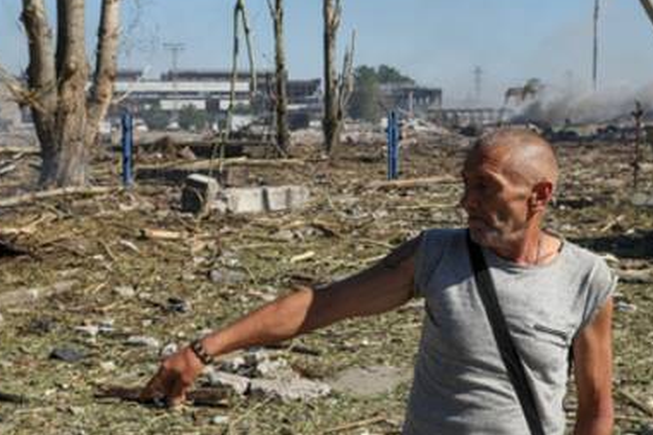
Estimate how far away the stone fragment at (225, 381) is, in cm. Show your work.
Edges: (206, 374), (249, 387)
Actual span ≈ 25.3 cm
Apparent span = √((249 - 206)² + (387 - 374)²) = 45 px
Focal length ≈ 1020 px
Depth = focal length × actual span / apparent span = 1020 × 25.3 / 45 = 573.5 cm
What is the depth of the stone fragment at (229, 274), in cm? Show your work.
Edges: (209, 272), (245, 278)
Actual span ≈ 32.4 cm
Apparent span = √((245 - 209)² + (278 - 272)²) = 36 px
Depth = focal length × actual span / apparent span = 1020 × 32.4 / 36 = 918.0 cm
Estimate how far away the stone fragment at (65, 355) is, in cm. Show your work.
Edges: (50, 352), (86, 357)
Actual span ≈ 23.2 cm
Apparent span = √((86 - 50)² + (357 - 352)²) = 36 px
Depth = focal length × actual span / apparent span = 1020 × 23.2 / 36 = 657.3 cm
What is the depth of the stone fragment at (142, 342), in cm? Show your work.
Edges: (124, 340), (160, 344)
Actual span ≈ 24.0 cm
Apparent span = √((160 - 124)² + (344 - 340)²) = 36 px
Depth = focal length × actual span / apparent span = 1020 × 24.0 / 36 = 680.0 cm
